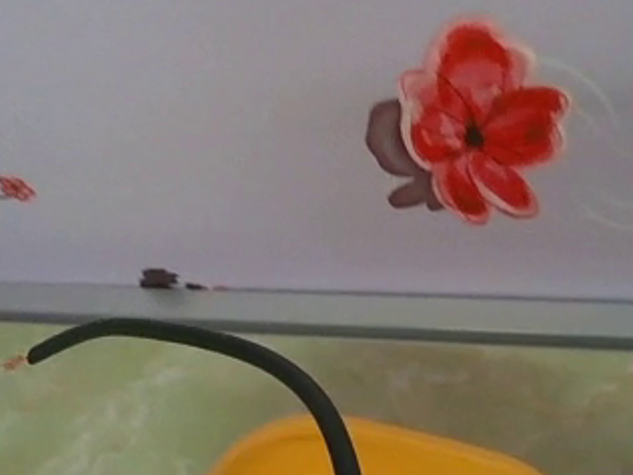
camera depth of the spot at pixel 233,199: 0.41 m
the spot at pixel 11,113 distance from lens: 0.39 m
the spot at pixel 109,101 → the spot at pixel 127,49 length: 0.04 m
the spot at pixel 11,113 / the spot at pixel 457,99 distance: 0.22 m
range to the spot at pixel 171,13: 0.32 m
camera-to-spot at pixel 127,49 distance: 0.34 m
